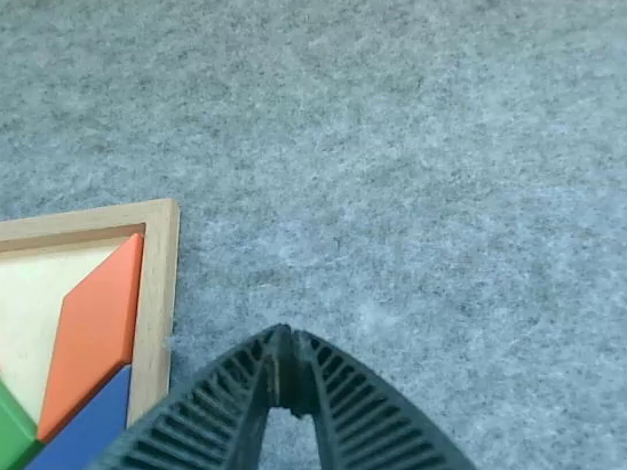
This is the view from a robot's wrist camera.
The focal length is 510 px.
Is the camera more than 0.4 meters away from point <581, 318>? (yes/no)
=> no
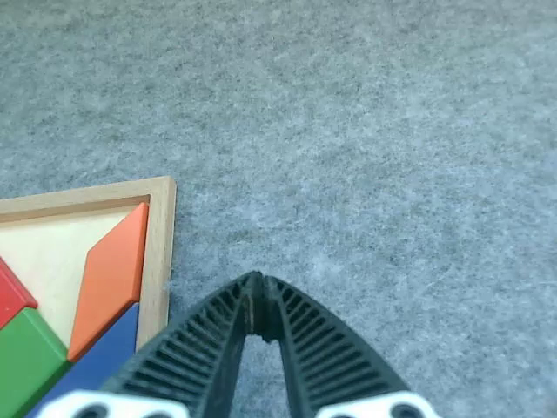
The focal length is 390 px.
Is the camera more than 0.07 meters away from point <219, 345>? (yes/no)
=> yes
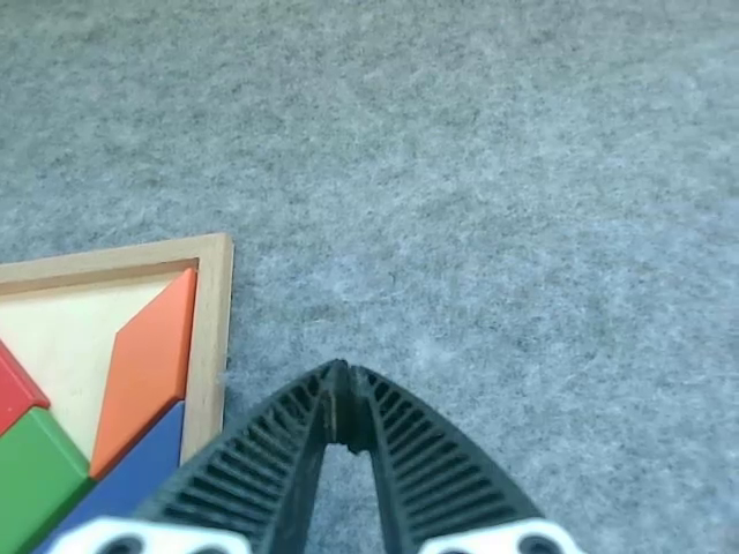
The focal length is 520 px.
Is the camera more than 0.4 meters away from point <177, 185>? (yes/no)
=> no
